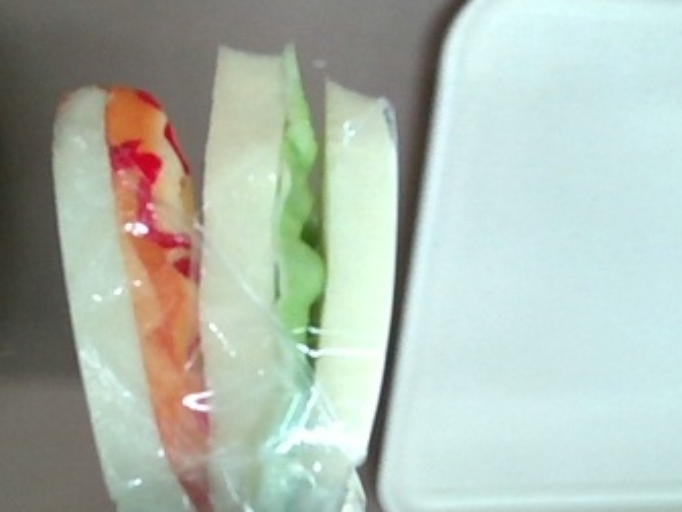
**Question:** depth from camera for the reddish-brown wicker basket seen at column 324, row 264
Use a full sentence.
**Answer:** I'd need a view that shows the reddish-brown wicker basket, and this one doesn't.

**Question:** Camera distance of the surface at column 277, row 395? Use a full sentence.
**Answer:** The range from the camera to the surface at column 277, row 395 is 0.116 m.

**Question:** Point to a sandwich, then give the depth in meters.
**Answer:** column 222, row 293, 0.120 m

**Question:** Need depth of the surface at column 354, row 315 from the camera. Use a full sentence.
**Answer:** The camera's distance to the surface at column 354, row 315 comes out to 0.127 m.

